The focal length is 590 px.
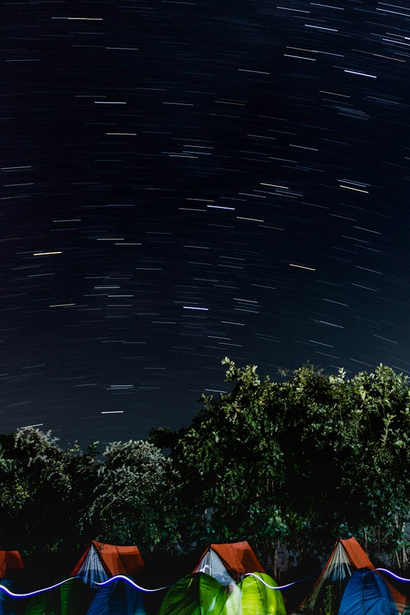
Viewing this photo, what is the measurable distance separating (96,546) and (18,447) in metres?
15.9

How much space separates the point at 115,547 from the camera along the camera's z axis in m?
24.0

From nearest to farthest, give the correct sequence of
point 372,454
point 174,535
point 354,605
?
point 354,605 < point 372,454 < point 174,535

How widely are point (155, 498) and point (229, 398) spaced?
7.66 metres

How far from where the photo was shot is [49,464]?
35.5 metres

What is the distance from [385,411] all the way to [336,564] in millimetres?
7415

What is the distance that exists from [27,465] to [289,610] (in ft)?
68.4

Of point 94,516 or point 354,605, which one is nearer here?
point 354,605

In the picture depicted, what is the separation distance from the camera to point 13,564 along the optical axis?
1032 inches

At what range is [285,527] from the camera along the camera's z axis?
25.0m

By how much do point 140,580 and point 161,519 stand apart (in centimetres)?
674

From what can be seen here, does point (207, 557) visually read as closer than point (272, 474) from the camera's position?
Yes

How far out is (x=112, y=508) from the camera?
31315 mm

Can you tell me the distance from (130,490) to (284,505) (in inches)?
353

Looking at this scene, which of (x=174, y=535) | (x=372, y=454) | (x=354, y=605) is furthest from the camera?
(x=174, y=535)

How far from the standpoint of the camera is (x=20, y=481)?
3557 cm

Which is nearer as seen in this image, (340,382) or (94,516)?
(340,382)

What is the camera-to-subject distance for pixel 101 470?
33133mm

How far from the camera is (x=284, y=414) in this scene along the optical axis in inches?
1019

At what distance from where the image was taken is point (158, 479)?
30994mm

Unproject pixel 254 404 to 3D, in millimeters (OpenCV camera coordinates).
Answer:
(2154, 4249, 25507)

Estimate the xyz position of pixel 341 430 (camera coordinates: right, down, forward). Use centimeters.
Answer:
(551, 501, 2360)

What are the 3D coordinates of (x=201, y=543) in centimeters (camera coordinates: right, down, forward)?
(-11, 1112, 2839)
